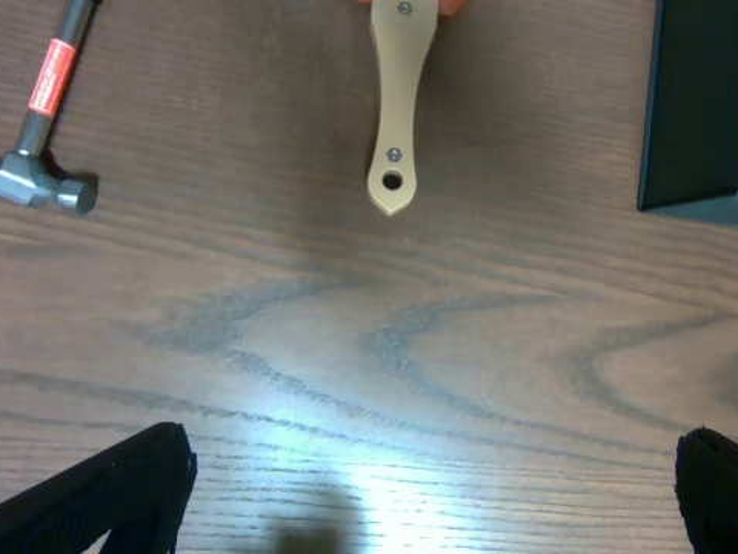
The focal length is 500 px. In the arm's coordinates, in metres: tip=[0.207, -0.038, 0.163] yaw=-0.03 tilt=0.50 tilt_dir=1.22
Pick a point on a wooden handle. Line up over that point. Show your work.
Wooden handle: at (409, 31)
Spot straight below the gripper: (377, 346)
Error right in the image ≈ 0.013 m
Error up in the image ≈ 0.161 m
Image right, in the arm's axes = (cos(yaw), sin(yaw)) = (cos(-0.03), sin(-0.03)) = (1.000, -0.030)
Image up, in the arm's axes = (-sin(yaw), cos(yaw)) = (0.030, 1.000)
Move = error right × image right + error up × image up = 0.013 × (1.000, -0.030) + 0.161 × (0.030, 1.000) = (0.018, 0.161) m
Target = tip + move = (0.207, -0.038) + (0.018, 0.161) = (0.225, 0.123) m
Length of the move = √(0.018² + 0.161²) = 0.162 m
Lined up already (within 0.02 m)? 0.162 ≥ 0.02, so no
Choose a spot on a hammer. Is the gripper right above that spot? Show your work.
Hammer: at (20, 179)
Spot straight below the gripper: (377, 346)
Error right in the image ≈ -0.165 m
Error up in the image ≈ 0.079 m
Image right, in the arm's axes = (cos(yaw), sin(yaw)) = (cos(-0.03), sin(-0.03)) = (1.000, -0.030)
Image up, in the arm's axes = (-sin(yaw), cos(yaw)) = (0.030, 1.000)
Move = error right × image right + error up × image up = -0.165 × (1.000, -0.030) + 0.079 × (0.030, 1.000) = (-0.163, 0.084) m
Target = tip + move = (0.207, -0.038) + (-0.163, 0.084) = (0.044, 0.046) m
Length of the move = √((-0.163)² + 0.084²) = 0.183 m
Lined up (within 0.02 m)? 0.183 ≥ 0.02, so no
